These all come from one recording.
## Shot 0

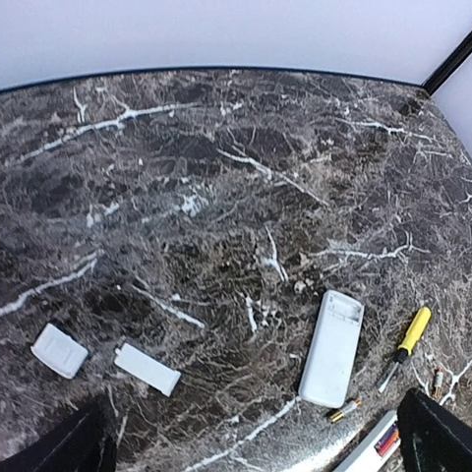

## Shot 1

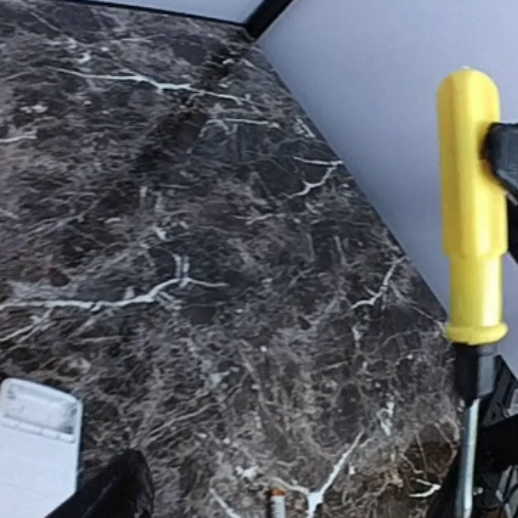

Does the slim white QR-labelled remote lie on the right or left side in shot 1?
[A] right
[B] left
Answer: [B]
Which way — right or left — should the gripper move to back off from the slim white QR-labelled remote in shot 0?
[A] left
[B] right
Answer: [A]
